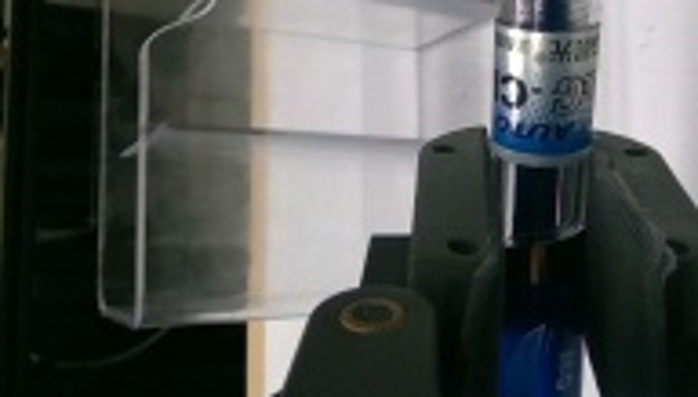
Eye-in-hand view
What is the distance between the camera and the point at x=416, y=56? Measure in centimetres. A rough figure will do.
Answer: 21
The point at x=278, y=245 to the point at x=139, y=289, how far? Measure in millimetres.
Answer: 32
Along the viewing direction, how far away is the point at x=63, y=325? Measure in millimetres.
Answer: 1505
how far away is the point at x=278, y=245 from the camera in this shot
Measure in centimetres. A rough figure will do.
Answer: 19
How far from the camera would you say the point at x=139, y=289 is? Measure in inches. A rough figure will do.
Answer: 7
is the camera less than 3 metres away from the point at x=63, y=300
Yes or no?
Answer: Yes.
